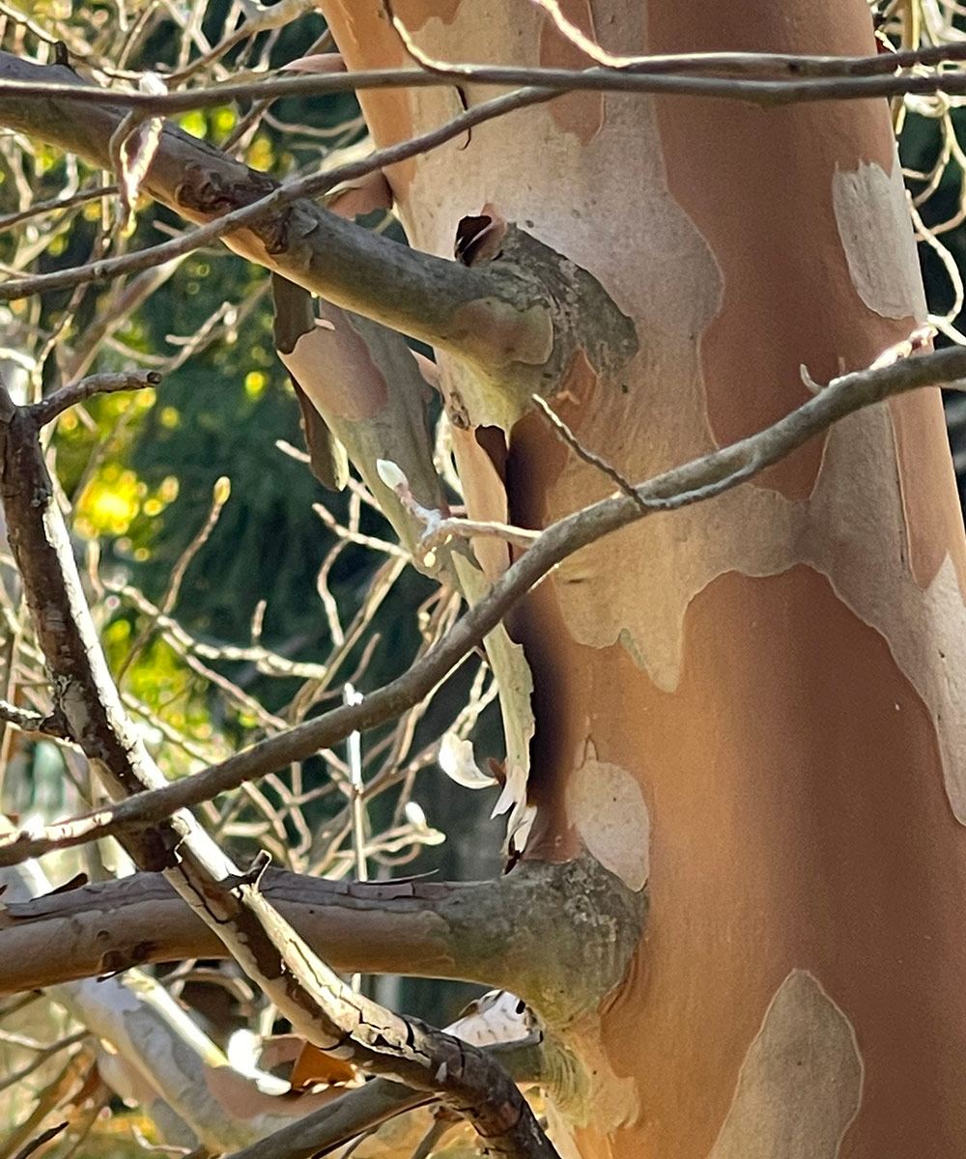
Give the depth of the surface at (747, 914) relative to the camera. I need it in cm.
92.1 centimetres

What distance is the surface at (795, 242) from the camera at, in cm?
95.9 centimetres

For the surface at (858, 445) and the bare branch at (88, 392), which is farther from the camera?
the surface at (858, 445)

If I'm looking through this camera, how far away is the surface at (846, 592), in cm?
93.0 centimetres

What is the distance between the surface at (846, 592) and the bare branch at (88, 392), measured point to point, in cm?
35.1 centimetres

